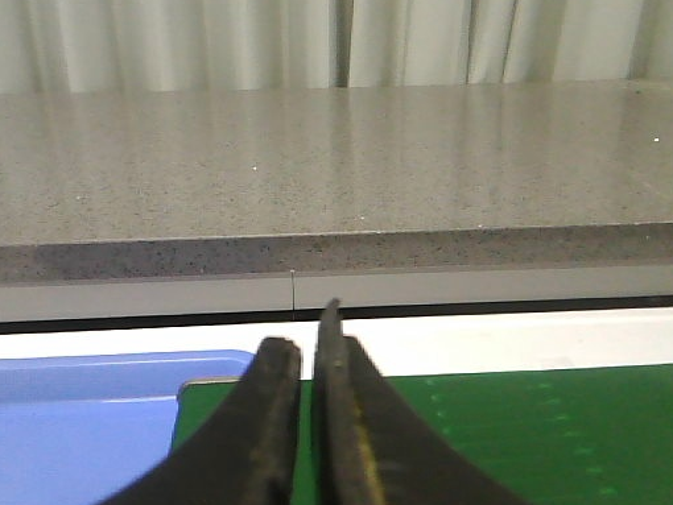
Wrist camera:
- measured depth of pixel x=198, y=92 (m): 1.153
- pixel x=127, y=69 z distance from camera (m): 1.123
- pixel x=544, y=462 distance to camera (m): 0.379
